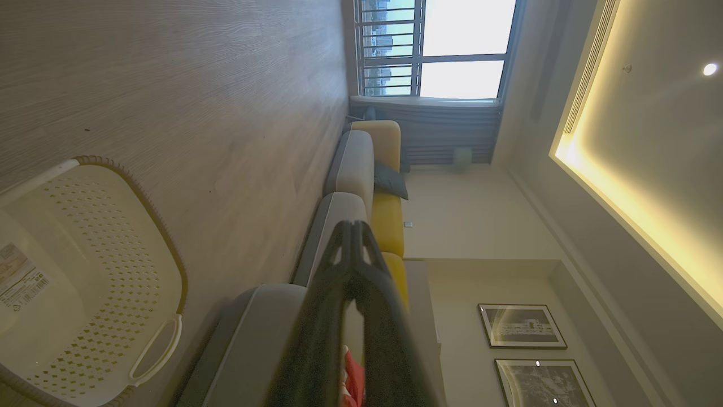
pixel column 429, row 327 distance from lens - 215 centimetres.
pixel column 448, row 108 z distance from camera - 399 centimetres.
pixel column 621, row 122 farther than pixel column 251, row 257 by - 167 centimetres.
